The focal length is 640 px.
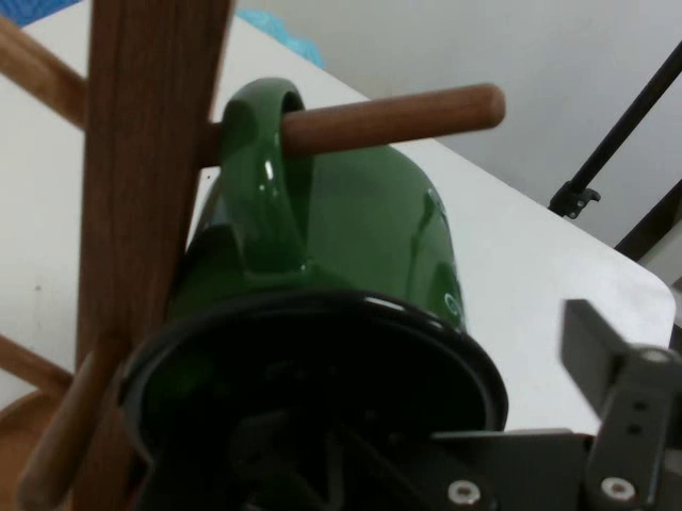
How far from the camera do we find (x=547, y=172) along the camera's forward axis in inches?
42.70

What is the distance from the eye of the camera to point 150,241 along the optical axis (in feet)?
0.490

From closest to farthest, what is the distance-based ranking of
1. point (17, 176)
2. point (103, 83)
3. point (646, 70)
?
point (103, 83) → point (17, 176) → point (646, 70)

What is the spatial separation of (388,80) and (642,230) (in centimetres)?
55.8

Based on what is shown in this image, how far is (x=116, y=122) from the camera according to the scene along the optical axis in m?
0.130

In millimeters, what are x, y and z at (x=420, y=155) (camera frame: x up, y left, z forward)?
(88, -70, 573)

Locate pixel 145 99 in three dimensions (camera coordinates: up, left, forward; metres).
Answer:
(0.030, 0.038, 0.125)

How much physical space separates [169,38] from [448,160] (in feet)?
1.578

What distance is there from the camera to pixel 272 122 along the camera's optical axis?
13.7 centimetres

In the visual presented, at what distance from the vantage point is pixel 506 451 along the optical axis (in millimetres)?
112

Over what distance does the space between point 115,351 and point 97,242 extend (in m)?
0.033

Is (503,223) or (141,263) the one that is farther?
(503,223)

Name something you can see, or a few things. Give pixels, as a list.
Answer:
- green mug (352,235)

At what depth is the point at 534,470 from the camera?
0.106 meters

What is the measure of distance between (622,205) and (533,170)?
0.154m

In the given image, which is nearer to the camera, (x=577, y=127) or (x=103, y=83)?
(x=103, y=83)

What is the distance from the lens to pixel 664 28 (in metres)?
0.874

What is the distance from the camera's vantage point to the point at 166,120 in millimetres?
128
